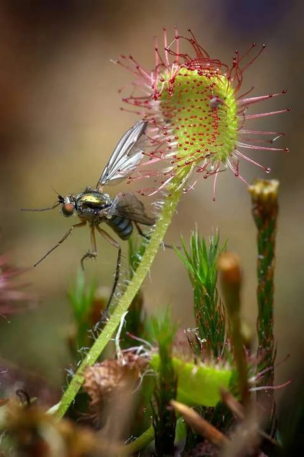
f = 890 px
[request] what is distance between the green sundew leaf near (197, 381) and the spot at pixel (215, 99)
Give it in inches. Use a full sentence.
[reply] Measured point to point, the green sundew leaf near (197, 381) and the spot at pixel (215, 99) are 0.5 inches apart.
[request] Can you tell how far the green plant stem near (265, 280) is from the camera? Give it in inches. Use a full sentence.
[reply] The green plant stem near (265, 280) lies at roughly 1.6 inches from the camera.
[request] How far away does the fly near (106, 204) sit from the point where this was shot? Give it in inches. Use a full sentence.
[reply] In this image, the depth of the fly near (106, 204) is roughly 1.9 inches.
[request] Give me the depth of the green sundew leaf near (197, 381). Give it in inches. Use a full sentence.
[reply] The camera sees the green sundew leaf near (197, 381) at a depth of 1.6 inches.
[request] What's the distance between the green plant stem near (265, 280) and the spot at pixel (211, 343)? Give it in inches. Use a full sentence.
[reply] Going straight from the green plant stem near (265, 280) to the spot at pixel (211, 343) covers 0.2 inches.
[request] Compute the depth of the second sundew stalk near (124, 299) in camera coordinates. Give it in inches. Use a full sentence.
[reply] The depth of the second sundew stalk near (124, 299) is 1.7 inches.
